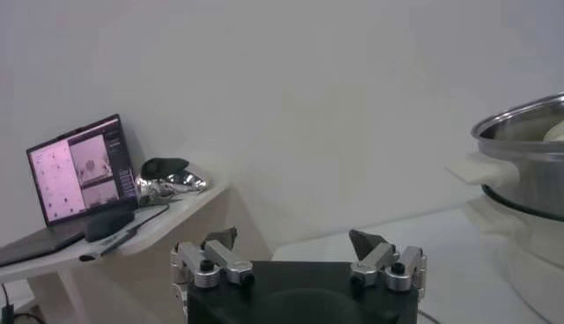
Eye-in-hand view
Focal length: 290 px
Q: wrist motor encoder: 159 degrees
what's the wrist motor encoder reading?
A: the wrist motor encoder reads 159 degrees.
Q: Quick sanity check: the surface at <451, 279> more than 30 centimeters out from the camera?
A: yes
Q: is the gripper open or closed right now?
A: the gripper is open, with a wide gap between its two fingers.
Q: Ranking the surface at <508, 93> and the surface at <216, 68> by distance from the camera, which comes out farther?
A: the surface at <216, 68>
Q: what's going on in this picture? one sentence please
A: a two-fingered gripper points toward a plain pale wall, with an open laptop on a white shelf to the left and a metal and cream pot-like steamer on a white surface to the right.
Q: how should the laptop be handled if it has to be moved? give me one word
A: gently
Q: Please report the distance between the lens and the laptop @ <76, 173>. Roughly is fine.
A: ~86 centimeters
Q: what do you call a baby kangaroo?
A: a baby kangaroo is called a joey.
